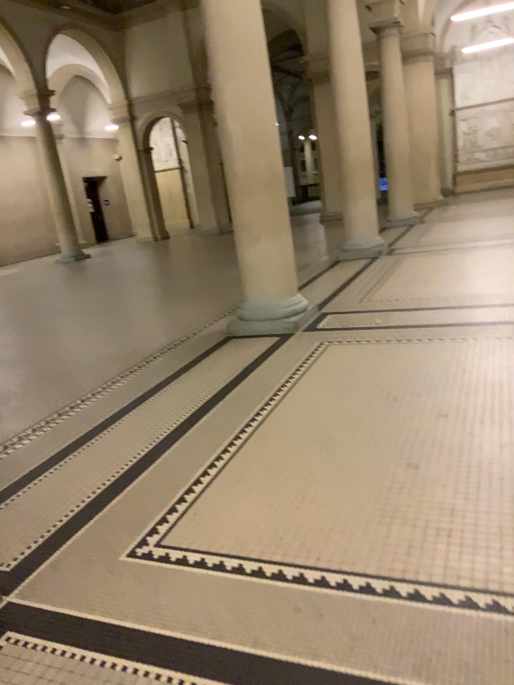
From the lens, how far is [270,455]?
2896mm

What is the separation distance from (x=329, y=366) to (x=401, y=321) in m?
1.13

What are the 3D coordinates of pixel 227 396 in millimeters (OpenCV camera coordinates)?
(-189, 408, 3807)

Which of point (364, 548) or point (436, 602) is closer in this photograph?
point (436, 602)

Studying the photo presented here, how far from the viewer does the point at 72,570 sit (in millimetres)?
2213

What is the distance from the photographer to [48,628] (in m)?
1.92

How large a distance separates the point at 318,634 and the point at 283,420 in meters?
1.61

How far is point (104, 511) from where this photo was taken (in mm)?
2602

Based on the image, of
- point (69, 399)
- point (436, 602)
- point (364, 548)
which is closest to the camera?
point (436, 602)

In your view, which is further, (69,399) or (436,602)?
(69,399)

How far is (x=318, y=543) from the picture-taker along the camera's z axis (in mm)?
2154

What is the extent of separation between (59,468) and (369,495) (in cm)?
170

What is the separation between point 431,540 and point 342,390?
1.58 m

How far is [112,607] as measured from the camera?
1.98m

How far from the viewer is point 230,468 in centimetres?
282

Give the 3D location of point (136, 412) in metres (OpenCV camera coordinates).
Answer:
(-0.79, 0.51, 3.78)

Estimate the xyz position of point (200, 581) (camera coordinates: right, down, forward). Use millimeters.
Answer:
(-198, 884, 2047)

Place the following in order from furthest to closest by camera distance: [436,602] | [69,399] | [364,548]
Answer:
[69,399] > [364,548] > [436,602]

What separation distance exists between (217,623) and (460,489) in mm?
1147

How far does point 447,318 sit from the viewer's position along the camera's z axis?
15.5ft

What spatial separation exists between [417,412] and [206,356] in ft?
6.94

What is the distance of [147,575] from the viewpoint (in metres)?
2.12
